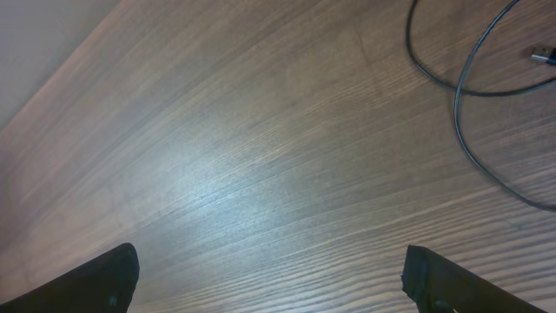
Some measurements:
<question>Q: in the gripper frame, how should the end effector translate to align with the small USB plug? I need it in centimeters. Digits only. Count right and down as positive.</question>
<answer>[+24.0, -5.1]</answer>
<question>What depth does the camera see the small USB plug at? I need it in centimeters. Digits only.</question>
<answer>25.1</answer>
